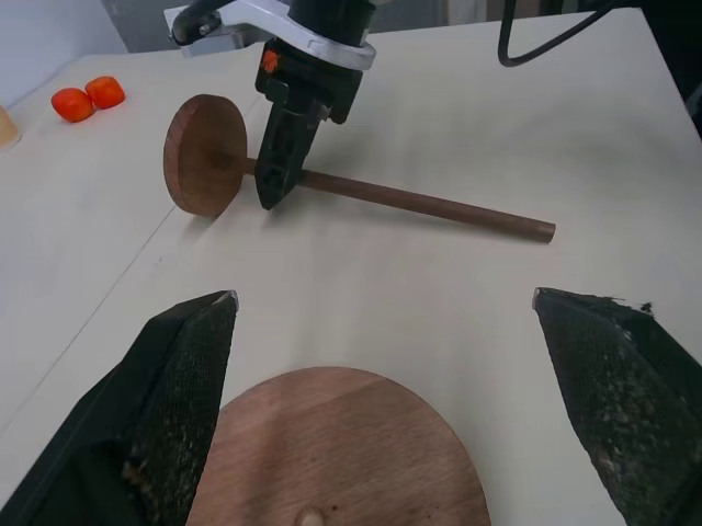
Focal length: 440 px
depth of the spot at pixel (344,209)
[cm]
The spot at pixel (344,209) sits 31.0 centimetres from the camera.
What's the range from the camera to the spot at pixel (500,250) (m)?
The spot at pixel (500,250) is at a depth of 0.261 metres.
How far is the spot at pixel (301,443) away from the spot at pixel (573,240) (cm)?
A string stretched from the spot at pixel (301,443) to the spot at pixel (573,240) would measure 19.2 centimetres.
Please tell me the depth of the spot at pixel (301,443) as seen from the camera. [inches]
Seen from the camera, the spot at pixel (301,443) lies at a depth of 7.6 inches.
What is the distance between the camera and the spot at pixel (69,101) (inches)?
From the lens, the spot at pixel (69,101) is about 20.0 inches away.
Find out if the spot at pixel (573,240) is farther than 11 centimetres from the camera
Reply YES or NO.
YES
